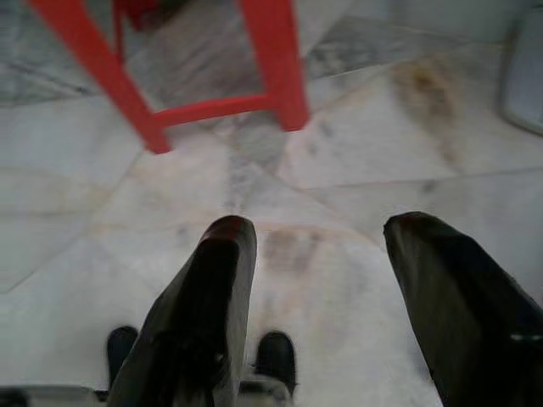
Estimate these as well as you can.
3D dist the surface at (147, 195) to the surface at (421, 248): 68.3 cm
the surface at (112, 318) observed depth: 65.4 cm
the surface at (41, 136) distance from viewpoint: 79.3 cm
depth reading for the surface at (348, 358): 60.0 cm
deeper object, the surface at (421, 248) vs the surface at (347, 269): the surface at (347, 269)
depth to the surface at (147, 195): 69.9 cm
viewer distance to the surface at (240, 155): 69.9 cm
